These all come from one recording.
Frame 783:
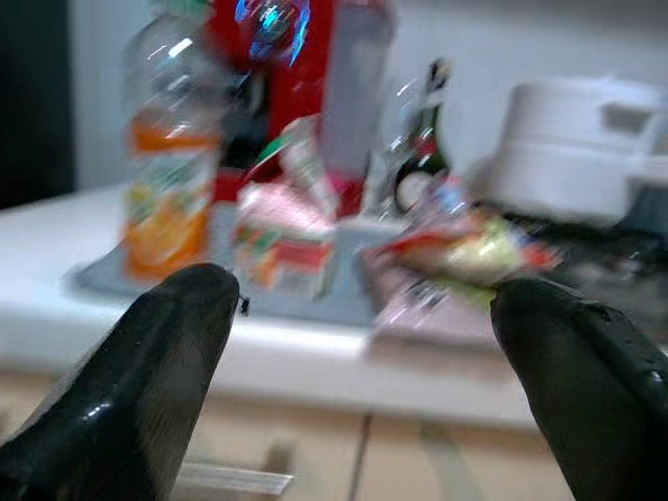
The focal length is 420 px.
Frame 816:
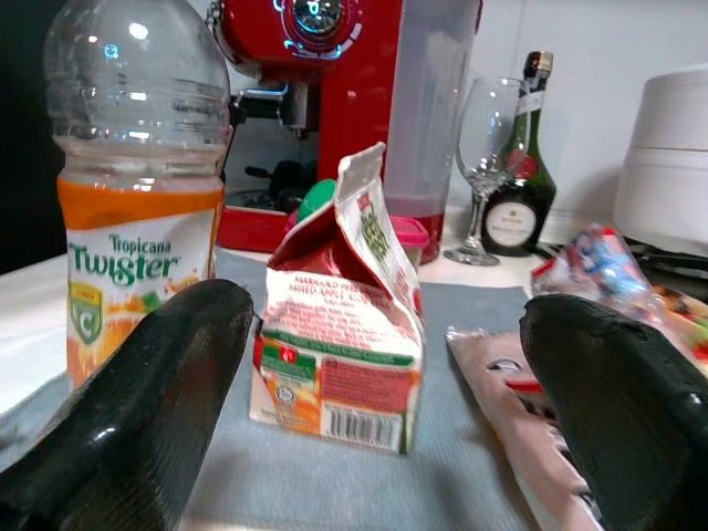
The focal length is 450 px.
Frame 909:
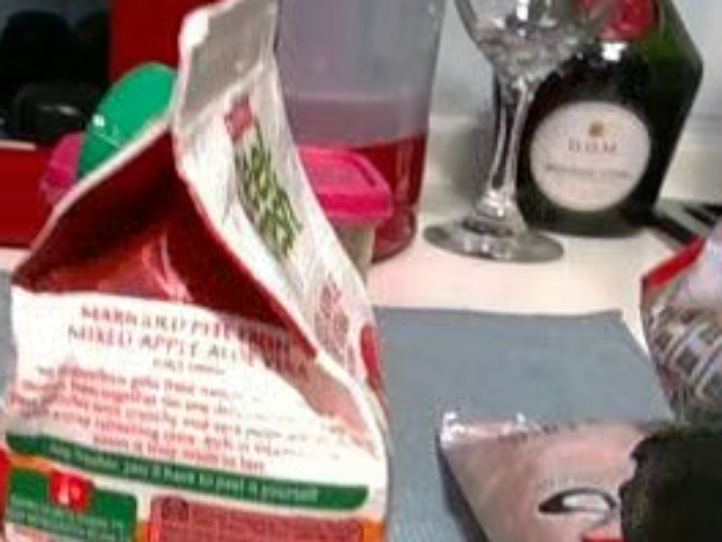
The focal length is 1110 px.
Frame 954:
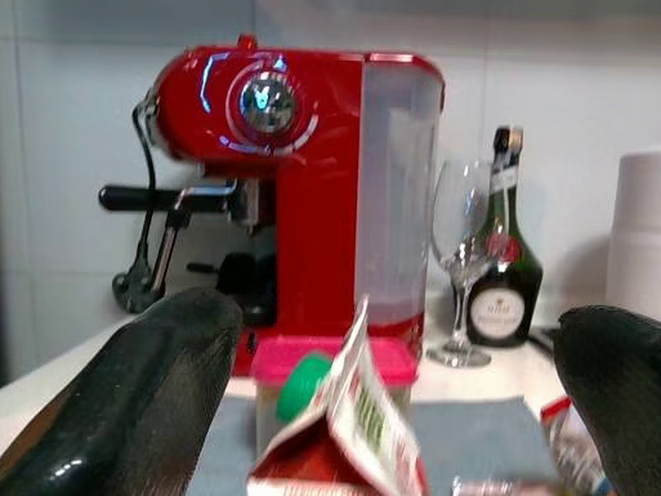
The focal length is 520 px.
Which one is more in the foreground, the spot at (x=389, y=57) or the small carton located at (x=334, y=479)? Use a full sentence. Of the spot at (x=389, y=57) and the small carton located at (x=334, y=479), the one in front from the camera's view is the small carton located at (x=334, y=479).
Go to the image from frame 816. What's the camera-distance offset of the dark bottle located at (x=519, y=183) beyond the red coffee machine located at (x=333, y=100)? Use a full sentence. From the viewpoint, the dark bottle located at (x=519, y=183) is farther than the red coffee machine located at (x=333, y=100) by approximately 3.7 inches.
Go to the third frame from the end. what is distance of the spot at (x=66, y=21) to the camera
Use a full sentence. Along the camera's viewing axis, the spot at (x=66, y=21) is 5.3 inches out.
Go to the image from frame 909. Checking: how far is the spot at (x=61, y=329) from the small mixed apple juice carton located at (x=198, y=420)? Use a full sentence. From the spot at (x=61, y=329) to the small mixed apple juice carton located at (x=198, y=420) it is 1.0 inches.
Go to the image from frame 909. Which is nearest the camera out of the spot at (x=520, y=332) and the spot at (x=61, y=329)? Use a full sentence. Between the spot at (x=520, y=332) and the spot at (x=61, y=329), the one that comes first in depth is the spot at (x=61, y=329).
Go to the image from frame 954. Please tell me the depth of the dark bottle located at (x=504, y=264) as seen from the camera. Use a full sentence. The distance from the camera to the dark bottle located at (x=504, y=264) is 21.0 inches.
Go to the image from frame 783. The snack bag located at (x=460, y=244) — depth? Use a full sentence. Relative to the camera, the snack bag located at (x=460, y=244) sits at a depth of 10.4 inches.
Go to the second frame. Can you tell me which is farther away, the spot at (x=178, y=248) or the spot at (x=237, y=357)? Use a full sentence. In terms of distance to the camera, between the spot at (x=178, y=248) and the spot at (x=237, y=357) the larger belongs to the spot at (x=178, y=248).
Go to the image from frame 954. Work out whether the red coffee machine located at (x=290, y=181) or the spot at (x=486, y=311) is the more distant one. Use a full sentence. For the red coffee machine located at (x=290, y=181) versus the spot at (x=486, y=311), the deeper object is the spot at (x=486, y=311).
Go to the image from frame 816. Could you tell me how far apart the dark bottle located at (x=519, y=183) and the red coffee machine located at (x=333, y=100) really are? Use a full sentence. The vector from the dark bottle located at (x=519, y=183) to the red coffee machine located at (x=333, y=100) has a length of 9.4 inches.
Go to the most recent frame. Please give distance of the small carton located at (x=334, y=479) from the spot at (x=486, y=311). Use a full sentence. A straight line from the small carton located at (x=334, y=479) to the spot at (x=486, y=311) would be 16.2 inches long.
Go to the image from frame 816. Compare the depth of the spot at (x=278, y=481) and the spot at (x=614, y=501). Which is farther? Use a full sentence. In terms of distance to the camera, between the spot at (x=278, y=481) and the spot at (x=614, y=501) the larger belongs to the spot at (x=278, y=481).
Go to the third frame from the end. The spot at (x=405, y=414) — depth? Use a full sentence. The depth at the spot at (x=405, y=414) is 6.6 inches.
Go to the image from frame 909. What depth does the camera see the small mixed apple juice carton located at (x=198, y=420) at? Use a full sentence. Looking through the camera, the small mixed apple juice carton located at (x=198, y=420) is about 6.6 inches away.
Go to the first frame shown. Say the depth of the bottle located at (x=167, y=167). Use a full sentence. The estimated depth of the bottle located at (x=167, y=167) from the camera is 9.9 inches.
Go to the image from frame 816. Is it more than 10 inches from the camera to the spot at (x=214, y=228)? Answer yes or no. No.
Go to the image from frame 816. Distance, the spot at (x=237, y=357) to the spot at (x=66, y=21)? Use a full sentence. Going straight from the spot at (x=237, y=357) to the spot at (x=66, y=21) covers 4.7 inches.
